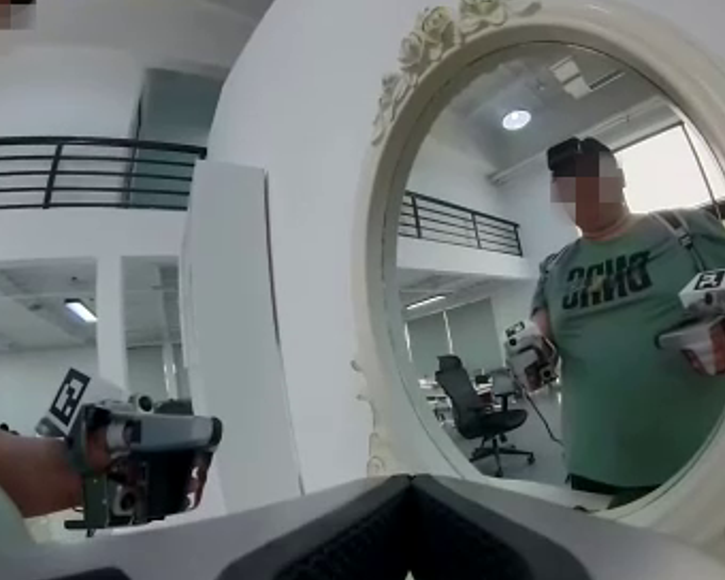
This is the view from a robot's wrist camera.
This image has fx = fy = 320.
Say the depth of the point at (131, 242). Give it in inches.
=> The point at (131, 242) sits about 108.6 in away.
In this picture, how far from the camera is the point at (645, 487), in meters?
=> Approximately 0.199 m.
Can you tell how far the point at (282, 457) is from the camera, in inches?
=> 36.3 in from the camera.
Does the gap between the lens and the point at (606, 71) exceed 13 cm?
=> yes
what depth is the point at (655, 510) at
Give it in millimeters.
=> It's 175 mm away.
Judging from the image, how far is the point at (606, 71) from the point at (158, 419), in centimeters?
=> Close to 52.3 cm.
